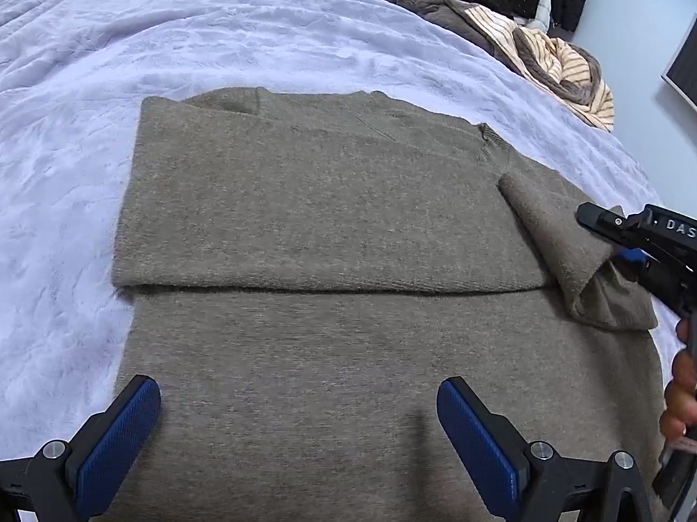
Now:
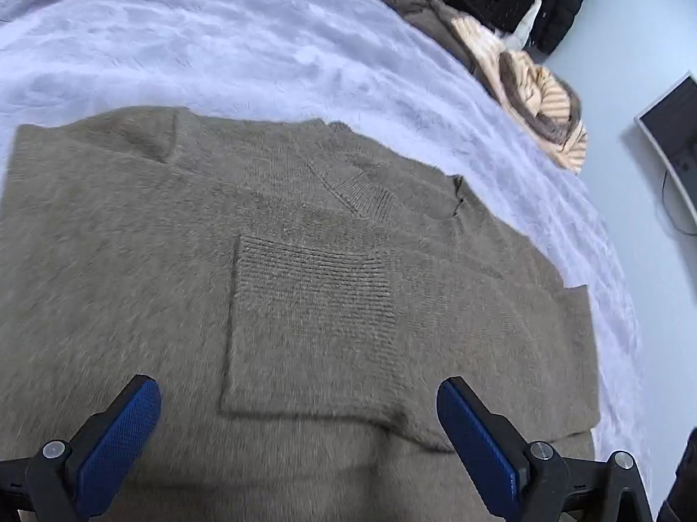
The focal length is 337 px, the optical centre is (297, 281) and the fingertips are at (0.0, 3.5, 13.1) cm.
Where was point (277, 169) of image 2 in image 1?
[334, 120]
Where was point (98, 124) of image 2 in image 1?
[201, 100]
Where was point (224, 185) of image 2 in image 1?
[298, 126]
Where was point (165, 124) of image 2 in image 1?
[251, 96]
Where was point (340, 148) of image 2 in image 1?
[380, 107]
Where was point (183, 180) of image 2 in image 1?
[270, 124]
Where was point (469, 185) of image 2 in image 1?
[493, 131]
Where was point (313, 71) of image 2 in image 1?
[352, 61]
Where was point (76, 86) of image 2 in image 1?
[177, 80]
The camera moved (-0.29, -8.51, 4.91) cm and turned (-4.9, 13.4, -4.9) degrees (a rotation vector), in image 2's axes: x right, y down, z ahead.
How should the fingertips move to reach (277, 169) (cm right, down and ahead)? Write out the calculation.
In image 1: (334, 120)
Lens distortion: too large to triangulate
Estimated depth ≈ 18.4 cm
Right of the camera ≈ -1.2 cm
Down from the camera ≈ -6.4 cm
From the fingertips = (right, down, depth) - fingertips = (-1.2, -6.4, 18.4) - (0.0, 3.5, 13.1) = (-1.2, -9.9, 5.3) cm
If I closed now, would that point be between the fingertips? no
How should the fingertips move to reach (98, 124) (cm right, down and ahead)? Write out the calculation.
In image 1: (201, 100)
Lens distortion: too large to triangulate
Estimated depth ≈ 14.7 cm
Right of the camera ≈ -11.0 cm
Down from the camera ≈ -8.6 cm
From the fingertips = (right, down, depth) - fingertips = (-11.0, -8.6, 14.7) - (0.0, 3.5, 13.1) = (-11.0, -12.1, 1.6) cm
If I closed now, would that point be between the fingertips? no
